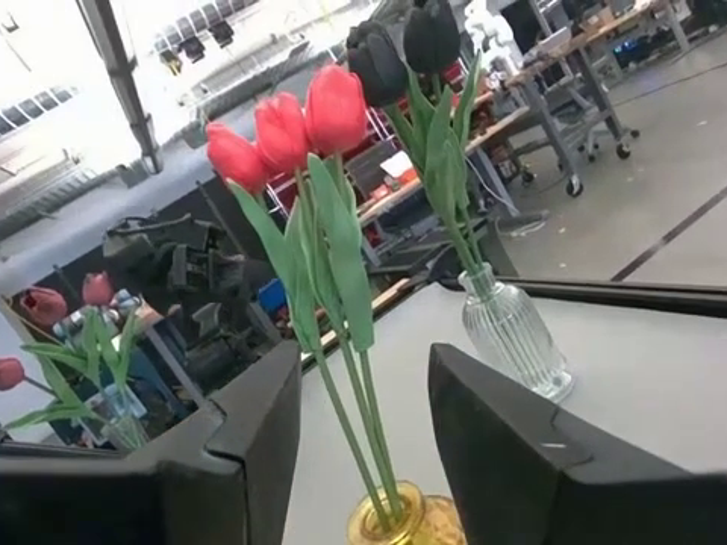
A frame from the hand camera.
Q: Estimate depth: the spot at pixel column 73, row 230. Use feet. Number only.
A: 14.8
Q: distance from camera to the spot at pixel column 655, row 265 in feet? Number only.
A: 7.5
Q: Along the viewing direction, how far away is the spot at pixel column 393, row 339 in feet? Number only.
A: 2.4
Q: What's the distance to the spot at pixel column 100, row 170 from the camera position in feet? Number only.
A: 14.7
